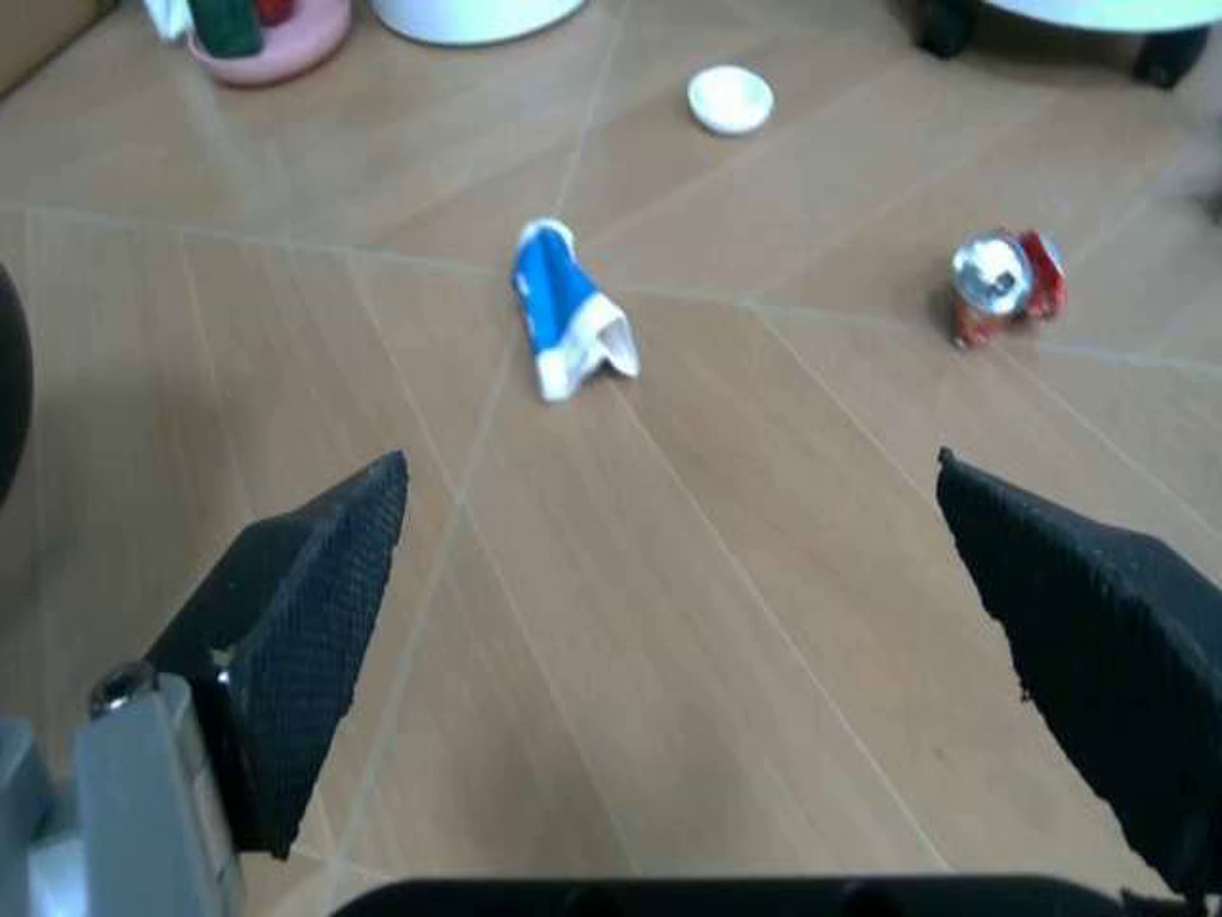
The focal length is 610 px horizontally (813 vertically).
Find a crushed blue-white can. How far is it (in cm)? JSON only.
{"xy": [569, 329], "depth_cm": 46.9}
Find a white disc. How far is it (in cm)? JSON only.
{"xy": [730, 94], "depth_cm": 68.0}
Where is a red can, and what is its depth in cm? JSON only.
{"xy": [1003, 285], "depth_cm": 47.1}
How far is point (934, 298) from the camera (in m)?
0.540
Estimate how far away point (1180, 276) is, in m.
0.540
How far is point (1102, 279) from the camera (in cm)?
54.1
